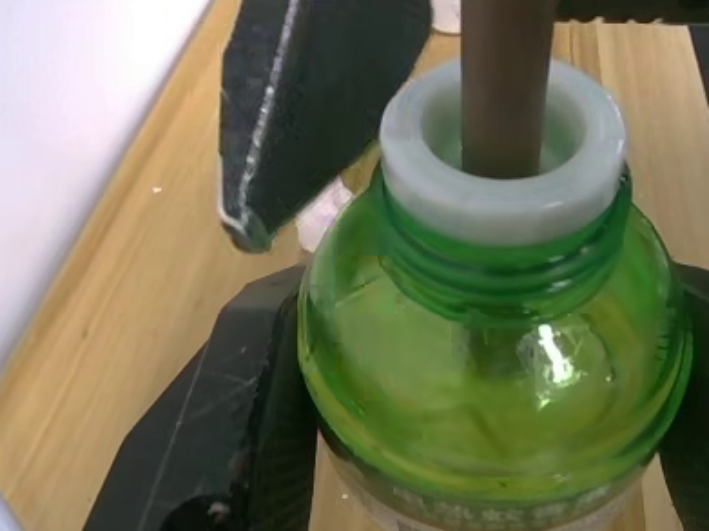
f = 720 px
- Measured from the camera, is point column 100, row 439 farther than point column 289, row 432? (yes/no)
- yes
- the depth at the green liquid bottle @ column 497, row 354? Tell me briefly.
- Somewhere near 6.4 centimeters.
- At what distance from the camera does point column 334, row 86 appear? Answer in a sentence.
- Its depth is about 7.7 centimeters.
- How far is point column 67, row 323 from where the picture was taken? Answer in a sentence.
- Point column 67, row 323 sits about 30.6 centimeters away.
- camera to point column 523, row 160 distance pls
Tell me briefly.
- About 6.1 centimeters.
